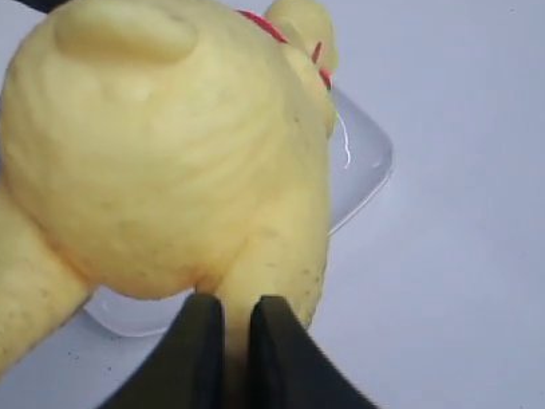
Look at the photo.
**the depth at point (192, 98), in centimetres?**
12.1 centimetres, roughly.

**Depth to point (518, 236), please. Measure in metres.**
Approximately 0.447 metres.

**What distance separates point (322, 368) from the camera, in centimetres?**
Close to 9.0 centimetres.

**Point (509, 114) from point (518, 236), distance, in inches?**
approx 4.1 inches

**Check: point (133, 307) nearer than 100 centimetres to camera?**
Yes.

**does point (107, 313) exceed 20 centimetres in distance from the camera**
Yes.

